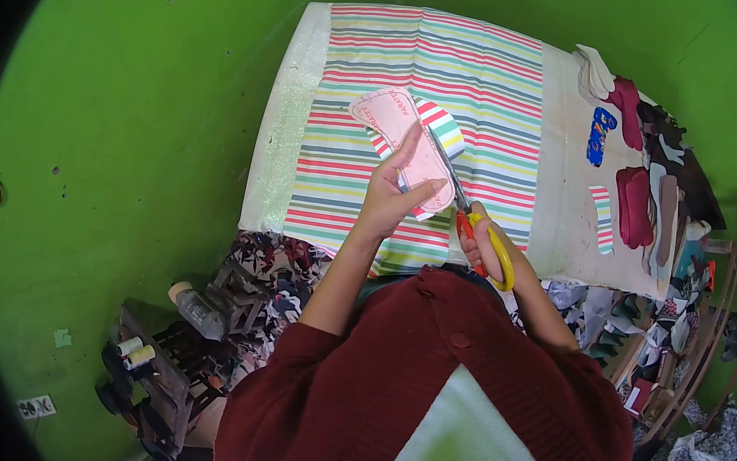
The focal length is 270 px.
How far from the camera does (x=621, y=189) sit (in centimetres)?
43.7

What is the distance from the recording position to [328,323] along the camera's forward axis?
0.33 meters

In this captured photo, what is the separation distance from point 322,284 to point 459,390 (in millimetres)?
212

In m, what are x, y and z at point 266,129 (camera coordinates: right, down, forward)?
(-0.227, -0.218, 0.536)

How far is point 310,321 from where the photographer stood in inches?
13.31

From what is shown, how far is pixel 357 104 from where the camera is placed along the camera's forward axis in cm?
30.5

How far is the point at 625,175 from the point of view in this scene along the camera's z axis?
435 millimetres

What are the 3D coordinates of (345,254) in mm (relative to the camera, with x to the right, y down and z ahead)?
(-27, 28, 320)

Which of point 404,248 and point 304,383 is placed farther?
point 404,248

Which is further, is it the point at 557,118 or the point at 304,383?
the point at 557,118

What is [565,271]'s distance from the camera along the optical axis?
1.532 ft

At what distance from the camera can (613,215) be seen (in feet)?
1.48

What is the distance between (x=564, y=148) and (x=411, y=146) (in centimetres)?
43.7

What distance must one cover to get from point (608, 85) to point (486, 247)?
640 millimetres

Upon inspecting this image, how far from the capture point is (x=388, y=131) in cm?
30.5

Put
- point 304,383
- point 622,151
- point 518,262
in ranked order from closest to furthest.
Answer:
point 304,383 → point 518,262 → point 622,151

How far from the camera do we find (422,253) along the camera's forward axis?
0.51m

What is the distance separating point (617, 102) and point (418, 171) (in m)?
0.65

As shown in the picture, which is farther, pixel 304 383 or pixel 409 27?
pixel 409 27

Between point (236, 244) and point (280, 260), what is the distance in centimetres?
30.1

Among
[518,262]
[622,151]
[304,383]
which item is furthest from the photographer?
[622,151]

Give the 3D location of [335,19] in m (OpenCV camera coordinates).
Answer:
(-0.094, -0.515, 0.519)

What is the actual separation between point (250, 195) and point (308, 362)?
0.40m
